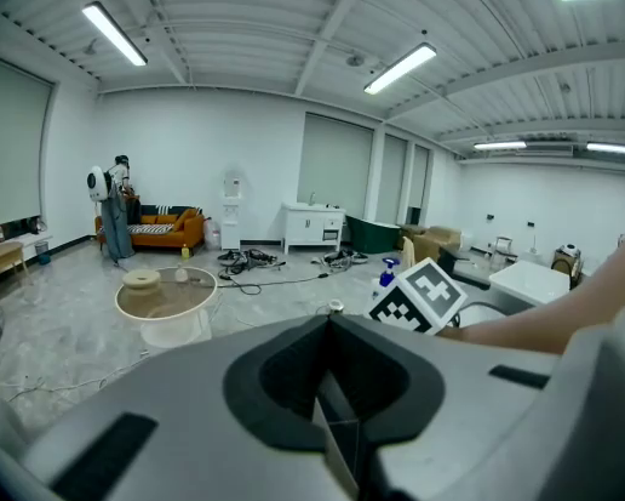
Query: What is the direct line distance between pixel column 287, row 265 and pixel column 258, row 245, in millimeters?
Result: 855 millimeters
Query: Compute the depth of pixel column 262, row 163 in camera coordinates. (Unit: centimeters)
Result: 255 centimeters
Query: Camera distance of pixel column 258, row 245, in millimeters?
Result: 2934 millimeters
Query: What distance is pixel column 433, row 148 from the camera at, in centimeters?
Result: 325 centimeters
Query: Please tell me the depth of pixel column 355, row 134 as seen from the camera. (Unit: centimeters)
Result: 282 centimeters
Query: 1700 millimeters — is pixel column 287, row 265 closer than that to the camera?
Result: No
